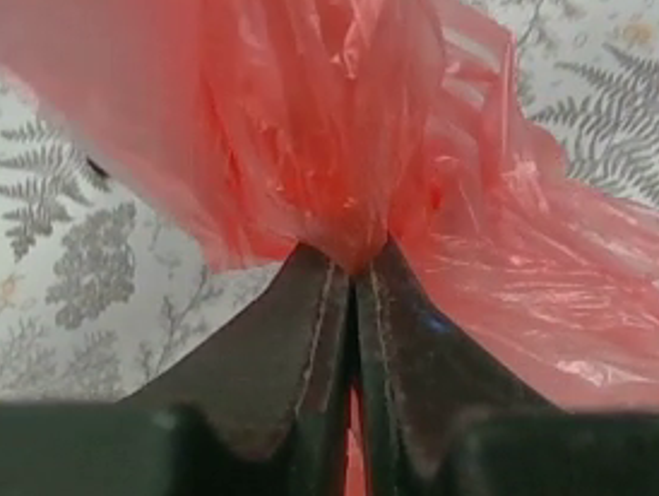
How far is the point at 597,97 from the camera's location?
486mm

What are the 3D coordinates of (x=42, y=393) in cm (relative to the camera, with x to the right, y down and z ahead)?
(-14.9, 7.4, 50.8)

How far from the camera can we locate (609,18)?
500 millimetres

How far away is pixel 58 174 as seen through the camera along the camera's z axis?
1.830 feet

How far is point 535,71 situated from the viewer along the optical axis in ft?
1.645

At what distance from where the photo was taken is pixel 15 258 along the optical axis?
54.4 centimetres

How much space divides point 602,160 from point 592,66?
56 millimetres

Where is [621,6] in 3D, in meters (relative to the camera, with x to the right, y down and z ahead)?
(0.161, -0.133, 0.502)

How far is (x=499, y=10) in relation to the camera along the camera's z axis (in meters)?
0.520

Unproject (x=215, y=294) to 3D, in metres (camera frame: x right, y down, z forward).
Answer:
(-0.059, 0.023, 0.503)

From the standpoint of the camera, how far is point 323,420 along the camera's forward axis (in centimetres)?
7.9

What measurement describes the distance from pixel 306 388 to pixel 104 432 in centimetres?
5.1

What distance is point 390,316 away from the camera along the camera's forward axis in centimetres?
10.2

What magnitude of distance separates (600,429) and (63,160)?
55.5 cm

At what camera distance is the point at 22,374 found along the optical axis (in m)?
0.515
